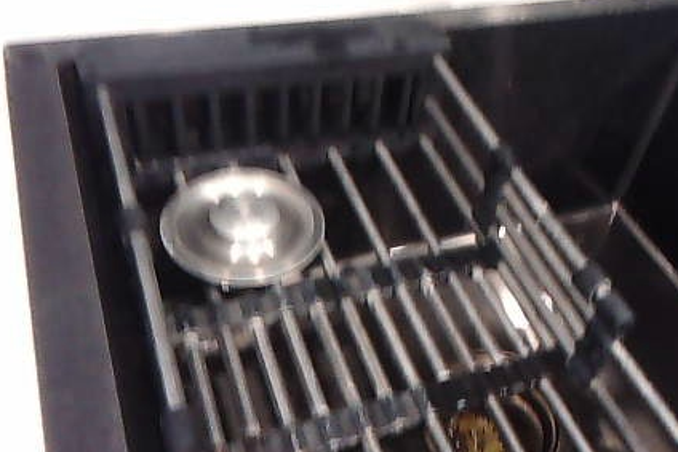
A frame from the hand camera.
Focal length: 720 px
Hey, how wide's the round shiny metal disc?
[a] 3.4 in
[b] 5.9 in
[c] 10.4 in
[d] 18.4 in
a

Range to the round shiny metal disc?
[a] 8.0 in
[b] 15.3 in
b

